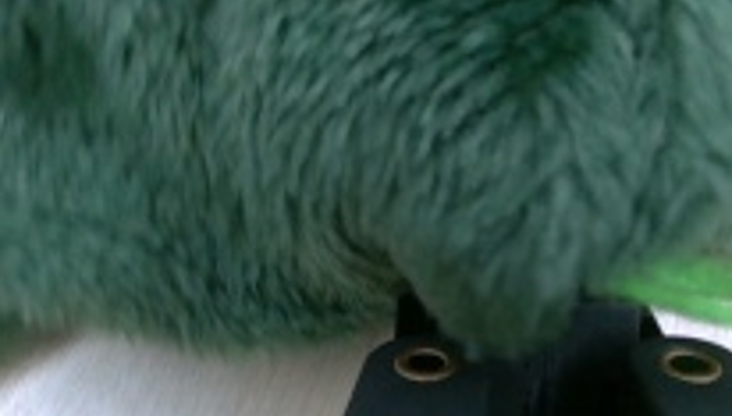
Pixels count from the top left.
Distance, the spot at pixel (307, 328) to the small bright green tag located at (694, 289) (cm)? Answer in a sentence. Going straight from the spot at pixel (307, 328) to the small bright green tag located at (694, 289) covers 4.3 cm.
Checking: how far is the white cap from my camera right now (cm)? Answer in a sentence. I can't spot any white cap.
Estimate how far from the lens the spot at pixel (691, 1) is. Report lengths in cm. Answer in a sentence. The spot at pixel (691, 1) appears at a camera distance of 6.9 cm.
